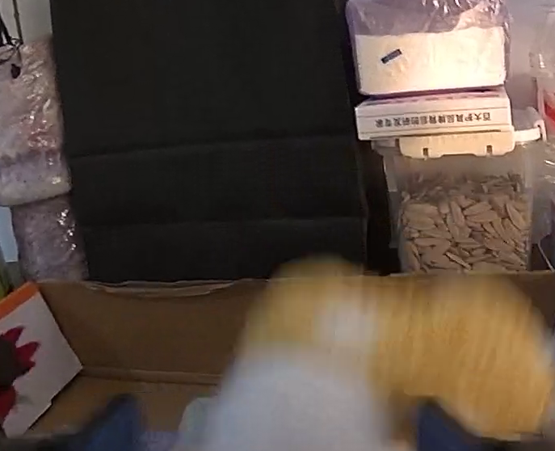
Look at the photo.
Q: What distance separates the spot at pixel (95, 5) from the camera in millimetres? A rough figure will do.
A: Somewhere near 465 mm.
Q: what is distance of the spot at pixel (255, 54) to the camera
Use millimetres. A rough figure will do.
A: About 430 mm.
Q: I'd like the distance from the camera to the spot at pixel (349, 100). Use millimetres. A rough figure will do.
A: It's 413 mm away.
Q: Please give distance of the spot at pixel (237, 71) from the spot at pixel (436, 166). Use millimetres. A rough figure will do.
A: Around 161 mm, point to point.
